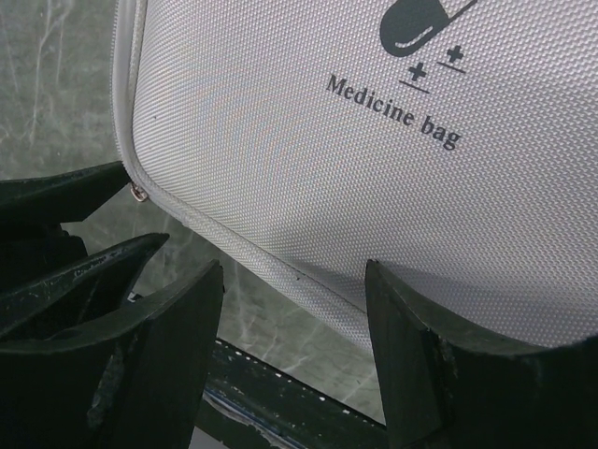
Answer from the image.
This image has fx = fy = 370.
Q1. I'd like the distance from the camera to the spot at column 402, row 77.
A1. 11.5 cm

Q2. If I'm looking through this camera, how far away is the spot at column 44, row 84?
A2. 35.3 cm

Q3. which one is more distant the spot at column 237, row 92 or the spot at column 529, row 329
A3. The spot at column 237, row 92

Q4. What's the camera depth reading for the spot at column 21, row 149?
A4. 40.2 cm

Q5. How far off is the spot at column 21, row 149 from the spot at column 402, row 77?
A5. 45.1 cm

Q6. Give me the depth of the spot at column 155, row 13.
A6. 15.6 cm

